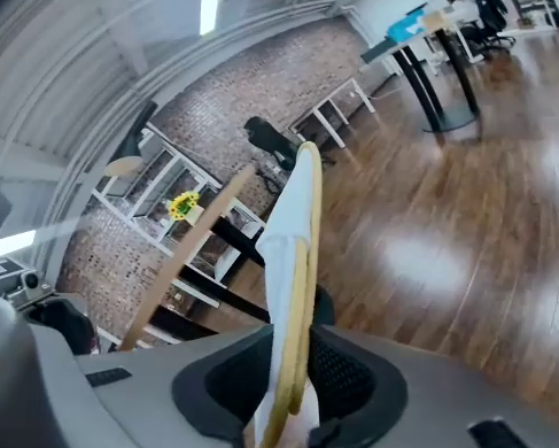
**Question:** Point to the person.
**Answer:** not in the image

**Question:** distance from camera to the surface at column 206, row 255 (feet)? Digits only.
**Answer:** 9.4

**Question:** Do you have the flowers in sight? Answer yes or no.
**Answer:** yes

